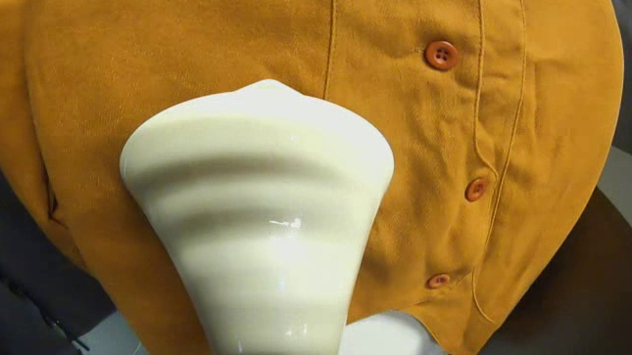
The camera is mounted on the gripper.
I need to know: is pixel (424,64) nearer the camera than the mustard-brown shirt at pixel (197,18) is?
No
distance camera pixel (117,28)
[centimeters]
Approximately 10.1cm
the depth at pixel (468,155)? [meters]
Approximately 0.155m
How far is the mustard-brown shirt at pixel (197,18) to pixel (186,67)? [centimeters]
Approximately 2.5cm
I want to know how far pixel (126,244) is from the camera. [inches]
Approximately 5.0in
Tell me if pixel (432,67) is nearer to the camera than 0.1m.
No
